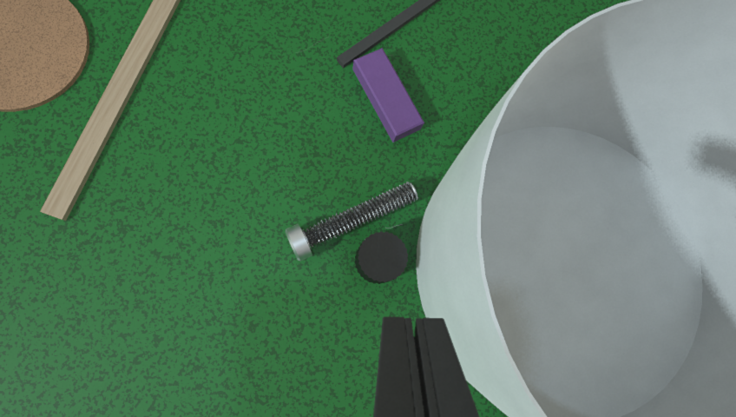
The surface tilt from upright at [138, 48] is 90°.
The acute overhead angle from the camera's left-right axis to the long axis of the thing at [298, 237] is 26°.
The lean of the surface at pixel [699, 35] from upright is 1°.
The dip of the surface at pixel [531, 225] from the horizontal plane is 0°.
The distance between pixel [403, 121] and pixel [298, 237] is 117 mm.
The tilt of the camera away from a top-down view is 13°.
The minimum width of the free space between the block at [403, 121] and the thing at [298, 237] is 35 mm.
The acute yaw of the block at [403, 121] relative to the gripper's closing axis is 61°.
